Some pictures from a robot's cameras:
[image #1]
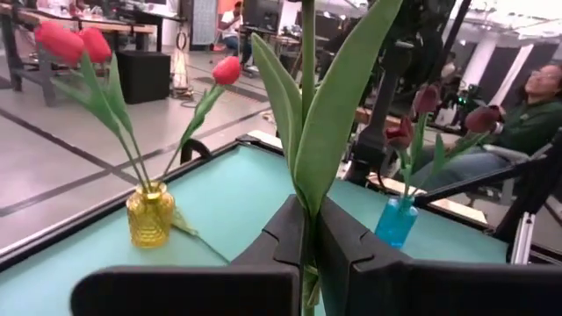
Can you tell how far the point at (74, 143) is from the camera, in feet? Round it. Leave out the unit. 8
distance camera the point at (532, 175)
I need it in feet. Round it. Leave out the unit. 2
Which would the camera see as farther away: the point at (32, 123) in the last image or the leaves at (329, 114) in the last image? point at (32, 123) in the last image
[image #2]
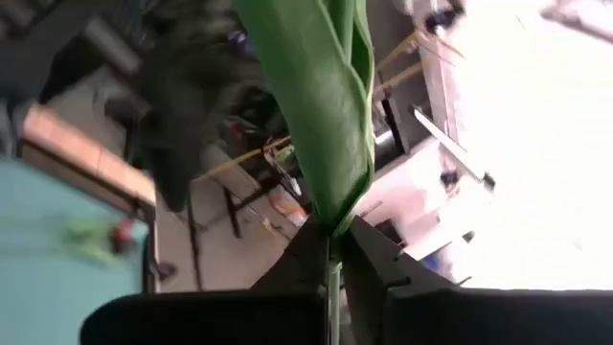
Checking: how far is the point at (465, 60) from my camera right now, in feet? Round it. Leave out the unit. 13
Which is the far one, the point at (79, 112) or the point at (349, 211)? point at (79, 112)
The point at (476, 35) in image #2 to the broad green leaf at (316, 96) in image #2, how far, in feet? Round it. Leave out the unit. 14
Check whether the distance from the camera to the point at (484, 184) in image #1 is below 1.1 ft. no
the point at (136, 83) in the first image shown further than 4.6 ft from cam yes
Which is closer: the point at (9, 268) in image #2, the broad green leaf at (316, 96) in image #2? broad green leaf at (316, 96) in image #2
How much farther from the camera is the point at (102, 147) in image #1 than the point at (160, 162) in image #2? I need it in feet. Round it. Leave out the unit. 7
